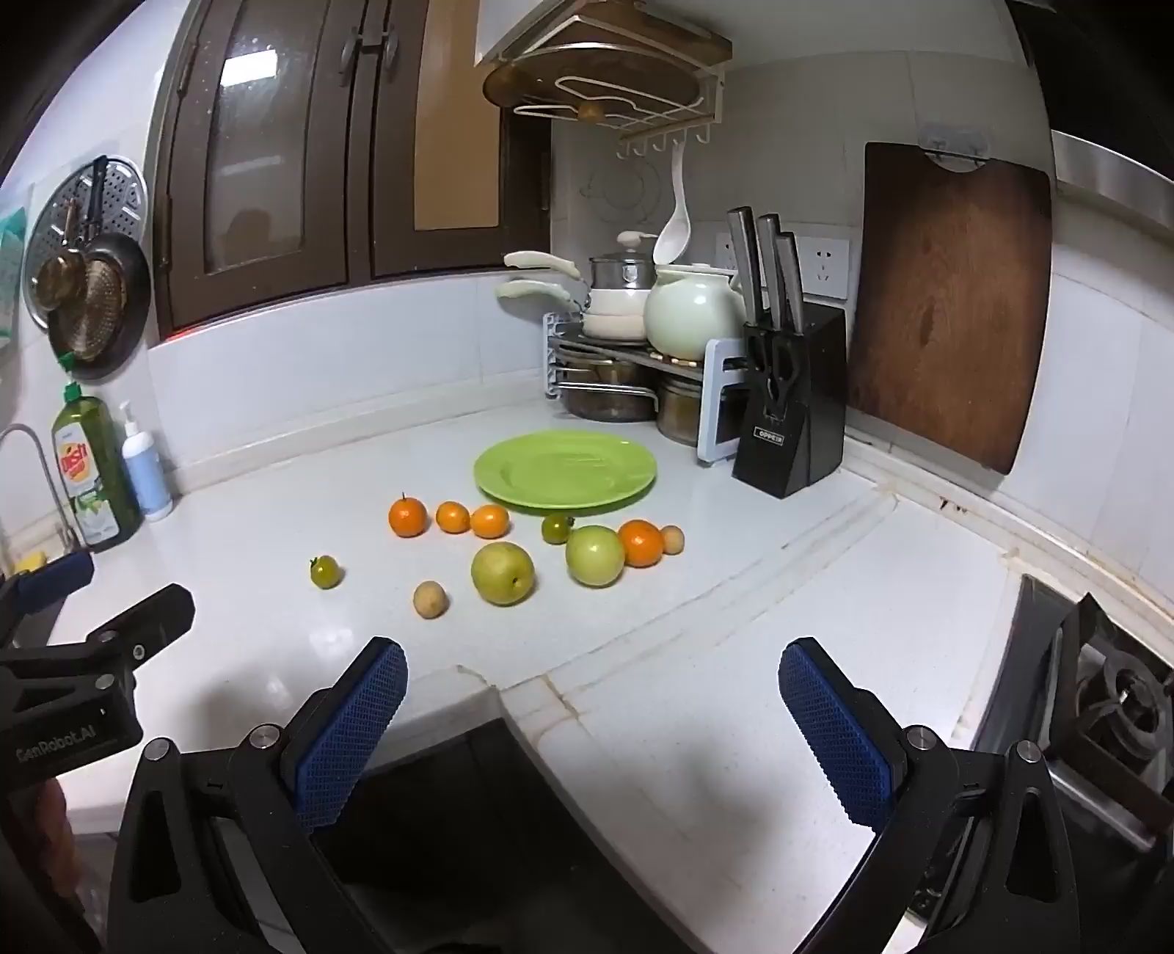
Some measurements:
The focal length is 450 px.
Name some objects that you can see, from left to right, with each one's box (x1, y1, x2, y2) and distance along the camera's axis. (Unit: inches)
- small green tomato: [310, 556, 343, 589], 13.5 in
- orange fruit: [387, 496, 428, 537], 16.4 in
- small brown fruit: [412, 580, 449, 619], 12.7 in
- orange fruit: [435, 501, 470, 534], 16.8 in
- orange fruit: [470, 504, 510, 539], 16.5 in
- green apple: [471, 542, 535, 606], 12.9 in
- green plate: [474, 430, 657, 510], 22.0 in
- small green tomato: [541, 513, 575, 545], 16.4 in
- green apple: [566, 525, 625, 587], 13.8 in
- orange fruit: [618, 520, 664, 568], 15.0 in
- white ladle: [652, 138, 691, 266], 23.8 in
- orange fruit: [660, 525, 685, 556], 15.8 in
- black knife block: [733, 302, 847, 499], 19.0 in

